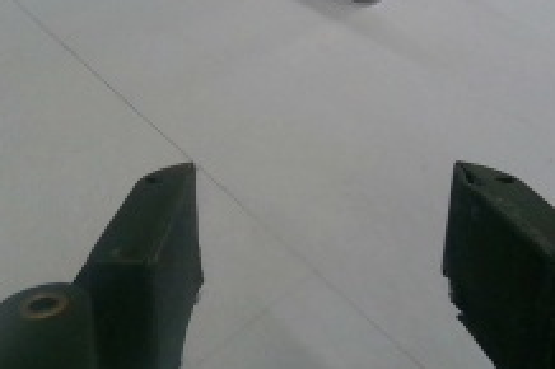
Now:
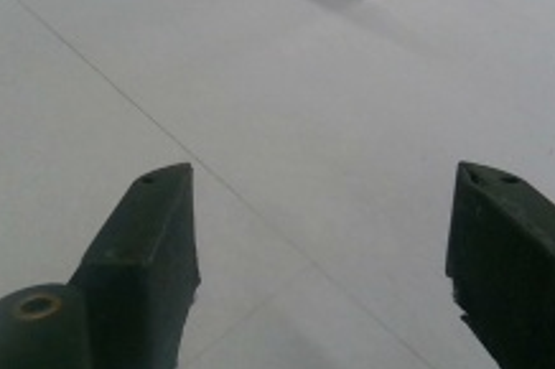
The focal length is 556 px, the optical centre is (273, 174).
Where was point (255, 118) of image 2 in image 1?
[257, 125]
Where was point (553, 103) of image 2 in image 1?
[552, 112]
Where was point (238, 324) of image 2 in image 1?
[239, 331]
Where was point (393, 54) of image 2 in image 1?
[393, 63]
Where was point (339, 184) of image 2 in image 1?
[340, 192]
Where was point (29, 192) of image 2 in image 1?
[31, 197]
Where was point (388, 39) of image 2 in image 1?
[388, 48]
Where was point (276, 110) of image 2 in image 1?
[277, 118]
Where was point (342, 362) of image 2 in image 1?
out of view
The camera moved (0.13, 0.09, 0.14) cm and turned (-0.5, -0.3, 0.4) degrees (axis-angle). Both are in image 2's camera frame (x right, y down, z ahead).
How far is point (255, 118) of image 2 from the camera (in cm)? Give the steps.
Match in image 1: (257, 125)
Lens distortion: small
Without the rotation = (257, 125) rotated by (0.5, 0.3, -0.4) degrees = (260, 120)
Disparity in x = 260 - 255 = 5 px, too small to triangulate
Estimated depth: about 21.9 cm
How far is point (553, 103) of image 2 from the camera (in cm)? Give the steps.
Match in image 1: (552, 112)
Lens distortion: small
Without the rotation = (552, 112) rotated by (0.5, 0.3, -0.4) degrees = (555, 105)
Disparity in x = 555 - 553 = 2 px, too small to triangulate
Estimated depth: about 22.0 cm
